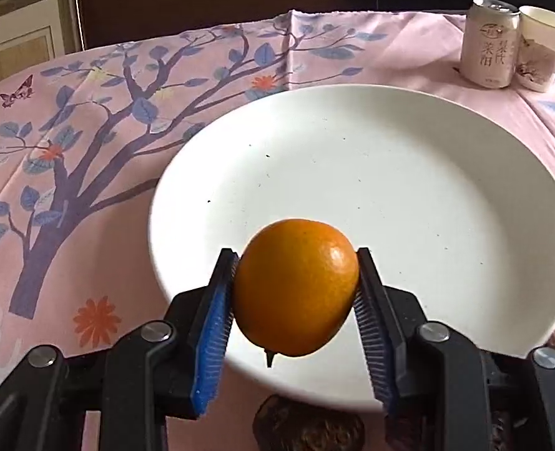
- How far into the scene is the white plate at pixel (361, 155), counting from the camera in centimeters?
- 28.2 cm
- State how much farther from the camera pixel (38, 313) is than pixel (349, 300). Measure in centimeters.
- 10.2 cm
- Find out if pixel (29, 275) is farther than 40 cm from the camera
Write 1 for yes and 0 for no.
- 0
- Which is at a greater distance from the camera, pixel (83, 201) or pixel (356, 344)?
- Pixel (83, 201)
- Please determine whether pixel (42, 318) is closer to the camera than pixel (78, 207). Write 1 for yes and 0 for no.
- 1
